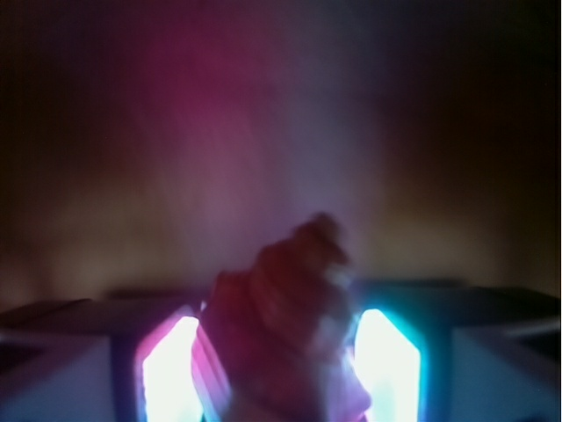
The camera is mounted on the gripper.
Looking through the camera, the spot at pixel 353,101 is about 7.2 centimetres away.
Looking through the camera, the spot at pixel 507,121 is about 7.1 centimetres away.
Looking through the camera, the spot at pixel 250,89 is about 7.2 centimetres away.
